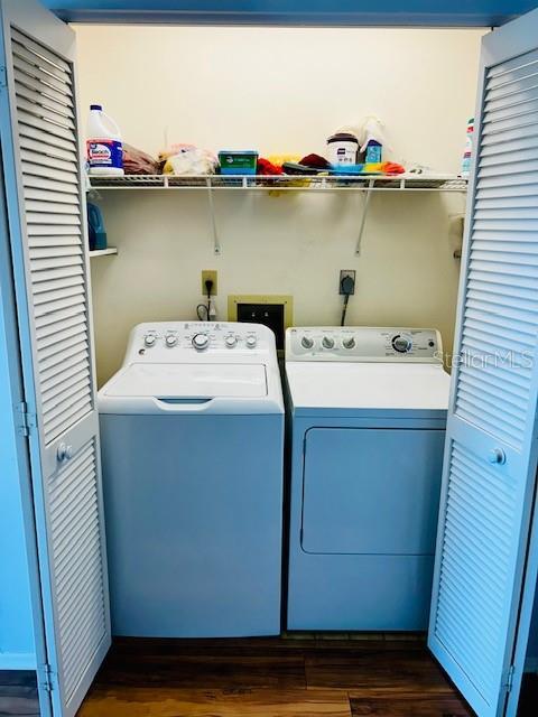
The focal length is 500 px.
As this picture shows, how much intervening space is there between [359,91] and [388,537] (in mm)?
1805

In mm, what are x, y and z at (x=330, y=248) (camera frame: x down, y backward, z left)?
(-502, -2273, -278)

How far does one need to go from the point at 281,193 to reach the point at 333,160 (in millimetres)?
271

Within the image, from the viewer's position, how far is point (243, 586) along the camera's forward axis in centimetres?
173

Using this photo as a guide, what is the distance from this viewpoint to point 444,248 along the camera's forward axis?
2.29 meters

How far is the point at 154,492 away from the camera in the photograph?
164 centimetres

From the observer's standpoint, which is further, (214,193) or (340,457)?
(214,193)

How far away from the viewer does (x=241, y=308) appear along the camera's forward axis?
2318 millimetres

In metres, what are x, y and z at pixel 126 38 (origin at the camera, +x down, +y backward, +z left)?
(-1.34, -2.10, 0.60)

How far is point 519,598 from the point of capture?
4.31 ft

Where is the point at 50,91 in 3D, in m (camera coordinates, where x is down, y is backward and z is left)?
(-0.66, -1.24, 0.54)

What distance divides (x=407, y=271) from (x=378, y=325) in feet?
0.92

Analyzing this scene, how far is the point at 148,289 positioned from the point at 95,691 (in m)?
1.57

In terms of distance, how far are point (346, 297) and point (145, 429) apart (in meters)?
1.16

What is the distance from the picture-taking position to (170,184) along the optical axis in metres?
2.09

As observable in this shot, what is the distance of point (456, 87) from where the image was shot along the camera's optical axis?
2148 millimetres

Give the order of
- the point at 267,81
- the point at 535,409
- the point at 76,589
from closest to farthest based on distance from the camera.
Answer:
1. the point at 535,409
2. the point at 76,589
3. the point at 267,81

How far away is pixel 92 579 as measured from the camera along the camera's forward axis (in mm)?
1573

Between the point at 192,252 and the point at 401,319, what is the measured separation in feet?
3.37

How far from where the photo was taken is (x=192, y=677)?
1.68 metres

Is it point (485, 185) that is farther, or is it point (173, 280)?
point (173, 280)

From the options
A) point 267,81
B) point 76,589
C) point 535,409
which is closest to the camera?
point 535,409
